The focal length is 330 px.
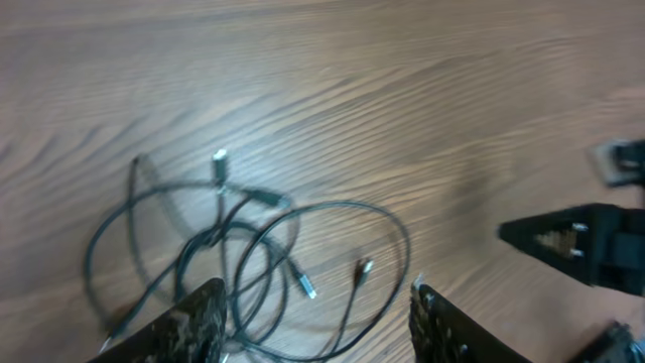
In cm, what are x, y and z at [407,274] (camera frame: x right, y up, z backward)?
(10.3, -11.3, -40.0)

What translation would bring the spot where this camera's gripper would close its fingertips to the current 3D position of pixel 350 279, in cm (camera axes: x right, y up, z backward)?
(3.1, -7.6, -27.4)

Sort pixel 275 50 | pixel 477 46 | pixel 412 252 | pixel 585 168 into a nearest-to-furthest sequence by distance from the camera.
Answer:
pixel 275 50, pixel 412 252, pixel 477 46, pixel 585 168

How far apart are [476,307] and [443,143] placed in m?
0.224

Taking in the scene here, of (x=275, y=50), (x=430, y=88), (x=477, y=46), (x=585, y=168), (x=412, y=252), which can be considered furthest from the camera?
(x=585, y=168)

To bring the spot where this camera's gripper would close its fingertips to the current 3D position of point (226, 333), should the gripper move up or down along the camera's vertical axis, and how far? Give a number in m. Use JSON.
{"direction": "down", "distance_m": 0.112}

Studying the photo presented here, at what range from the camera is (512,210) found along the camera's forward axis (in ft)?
1.570

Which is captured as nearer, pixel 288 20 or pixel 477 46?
pixel 288 20

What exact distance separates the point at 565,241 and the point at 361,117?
236 mm

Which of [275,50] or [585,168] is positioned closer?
[275,50]

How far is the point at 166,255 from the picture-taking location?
0.300m

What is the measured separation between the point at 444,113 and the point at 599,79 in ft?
1.263

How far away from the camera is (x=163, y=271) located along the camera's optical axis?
11.74 inches

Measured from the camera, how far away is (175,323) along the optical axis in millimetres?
66

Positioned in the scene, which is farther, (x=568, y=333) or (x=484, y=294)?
(x=568, y=333)

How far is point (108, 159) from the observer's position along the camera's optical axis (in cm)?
28.9

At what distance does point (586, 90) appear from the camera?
0.576m

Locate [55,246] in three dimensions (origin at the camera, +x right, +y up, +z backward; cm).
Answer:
(-22.2, -5.3, -26.9)

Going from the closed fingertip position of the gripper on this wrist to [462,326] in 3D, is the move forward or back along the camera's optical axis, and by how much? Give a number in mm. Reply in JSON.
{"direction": "back", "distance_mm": 28}

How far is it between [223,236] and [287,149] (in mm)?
111

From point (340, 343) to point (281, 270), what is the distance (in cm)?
10.7

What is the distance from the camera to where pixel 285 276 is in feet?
1.119

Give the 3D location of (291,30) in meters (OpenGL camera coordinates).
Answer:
(-0.036, 0.170, -0.366)

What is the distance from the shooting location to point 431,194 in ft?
1.389

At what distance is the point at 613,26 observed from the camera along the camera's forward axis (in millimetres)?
626

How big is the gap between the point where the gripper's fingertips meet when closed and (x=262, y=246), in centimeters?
24.9
